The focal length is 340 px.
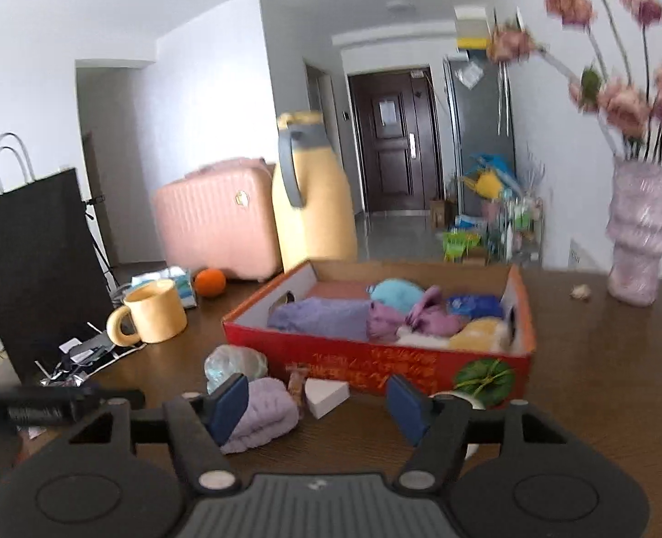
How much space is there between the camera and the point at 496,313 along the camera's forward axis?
16.13 inches

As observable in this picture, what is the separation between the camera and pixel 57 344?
0.47m

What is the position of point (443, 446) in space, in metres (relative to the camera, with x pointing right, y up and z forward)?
(0.027, -0.041, 0.068)

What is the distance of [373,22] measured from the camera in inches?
136.78

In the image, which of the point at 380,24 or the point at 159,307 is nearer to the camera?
the point at 159,307

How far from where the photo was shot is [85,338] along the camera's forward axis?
519 millimetres

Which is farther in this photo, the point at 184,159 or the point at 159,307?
the point at 184,159

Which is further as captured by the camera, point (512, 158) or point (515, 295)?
point (512, 158)

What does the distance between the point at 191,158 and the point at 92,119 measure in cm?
198.8

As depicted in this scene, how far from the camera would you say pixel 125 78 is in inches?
119.22

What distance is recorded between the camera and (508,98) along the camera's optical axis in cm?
237.1

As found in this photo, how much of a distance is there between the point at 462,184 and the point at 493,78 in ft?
3.43

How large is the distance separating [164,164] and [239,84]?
1240 mm

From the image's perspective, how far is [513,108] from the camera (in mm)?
2346

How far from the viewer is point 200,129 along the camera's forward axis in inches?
116.56

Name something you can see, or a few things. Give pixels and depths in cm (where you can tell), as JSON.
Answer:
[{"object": "jug", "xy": [314, 199], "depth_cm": 53.6}, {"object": "mug", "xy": [153, 311], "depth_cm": 48.0}, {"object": "box", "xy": [364, 363], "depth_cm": 31.1}, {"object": "vase", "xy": [638, 240]}]

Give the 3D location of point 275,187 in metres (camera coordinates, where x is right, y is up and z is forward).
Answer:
(-0.093, 0.140, 0.565)

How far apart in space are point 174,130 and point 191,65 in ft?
2.34
